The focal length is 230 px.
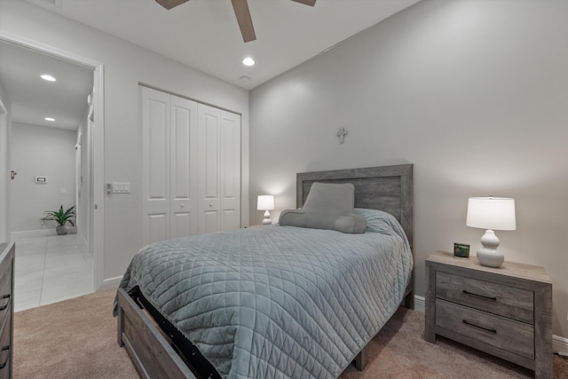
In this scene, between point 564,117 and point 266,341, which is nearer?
point 266,341

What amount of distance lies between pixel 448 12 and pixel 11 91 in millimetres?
5935

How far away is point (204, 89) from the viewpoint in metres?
3.33

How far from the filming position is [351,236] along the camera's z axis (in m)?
1.76

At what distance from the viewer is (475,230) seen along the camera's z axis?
1844 mm

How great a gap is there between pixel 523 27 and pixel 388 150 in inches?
47.8

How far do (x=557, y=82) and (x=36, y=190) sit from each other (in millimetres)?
8599

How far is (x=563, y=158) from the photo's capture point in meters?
1.53

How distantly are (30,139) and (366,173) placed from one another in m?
7.40

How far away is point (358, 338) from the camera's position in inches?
47.6

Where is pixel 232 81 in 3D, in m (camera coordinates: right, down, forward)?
(-0.79, -1.66, 3.57)

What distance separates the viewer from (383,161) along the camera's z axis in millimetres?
2354

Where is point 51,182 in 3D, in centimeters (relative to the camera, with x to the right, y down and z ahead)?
(-566, -17, 566)

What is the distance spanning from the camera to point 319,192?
2.38 m

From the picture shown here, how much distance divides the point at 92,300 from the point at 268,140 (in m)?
2.77

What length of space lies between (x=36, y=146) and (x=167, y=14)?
570cm

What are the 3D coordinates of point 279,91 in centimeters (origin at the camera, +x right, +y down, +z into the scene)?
(-7, -143, 342)

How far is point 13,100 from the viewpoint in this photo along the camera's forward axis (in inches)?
159

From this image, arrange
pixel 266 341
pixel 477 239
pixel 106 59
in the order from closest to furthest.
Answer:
pixel 266 341 → pixel 477 239 → pixel 106 59

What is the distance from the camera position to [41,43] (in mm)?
2129

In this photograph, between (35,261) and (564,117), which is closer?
(564,117)

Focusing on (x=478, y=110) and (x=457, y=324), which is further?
(x=478, y=110)

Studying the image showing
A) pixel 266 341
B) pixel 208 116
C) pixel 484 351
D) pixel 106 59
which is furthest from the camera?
pixel 208 116
